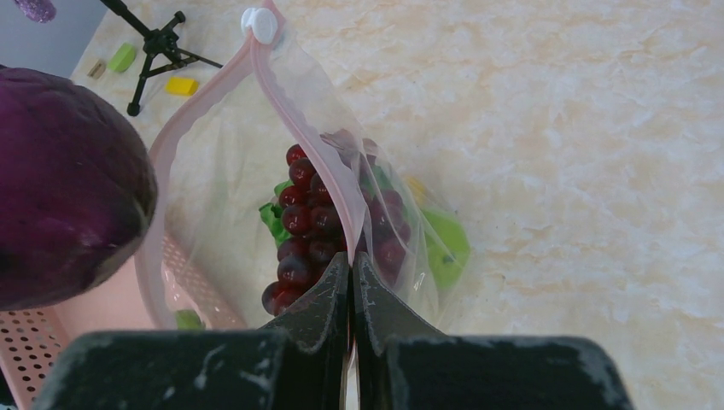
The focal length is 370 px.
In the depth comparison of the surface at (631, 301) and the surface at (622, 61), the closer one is the surface at (631, 301).
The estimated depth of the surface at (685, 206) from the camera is 35.0 centimetres.
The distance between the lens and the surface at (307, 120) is 16.8 centimetres.
